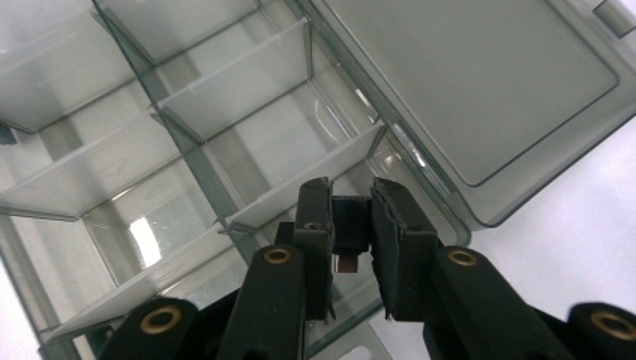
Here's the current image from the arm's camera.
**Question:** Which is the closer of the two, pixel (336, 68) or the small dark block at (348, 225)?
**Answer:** the small dark block at (348, 225)

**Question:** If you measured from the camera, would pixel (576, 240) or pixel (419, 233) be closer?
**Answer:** pixel (419, 233)

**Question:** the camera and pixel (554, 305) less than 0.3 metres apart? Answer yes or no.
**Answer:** yes

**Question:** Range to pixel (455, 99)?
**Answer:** about 0.155 metres

